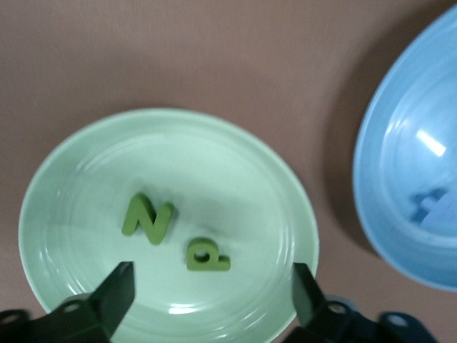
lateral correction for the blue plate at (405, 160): right
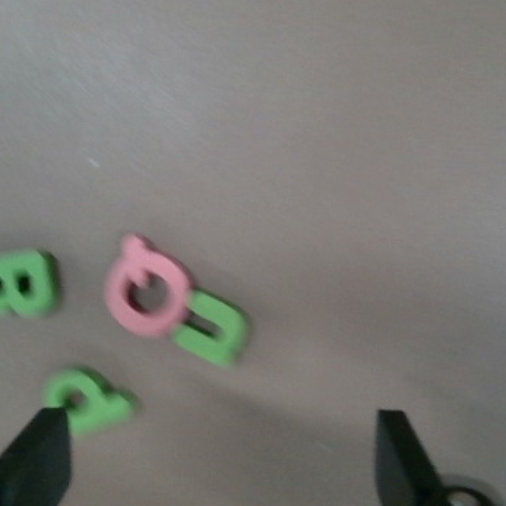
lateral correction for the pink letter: left
